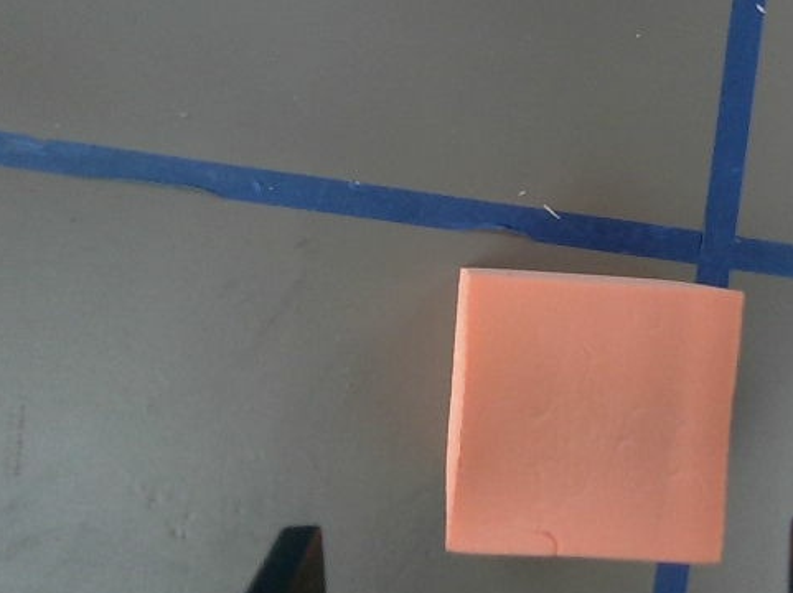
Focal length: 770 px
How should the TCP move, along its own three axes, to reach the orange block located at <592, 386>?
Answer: right by 0.009 meters, then up by 0.030 meters, then forward by 0.010 meters
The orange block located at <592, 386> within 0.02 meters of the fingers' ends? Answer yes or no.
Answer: no
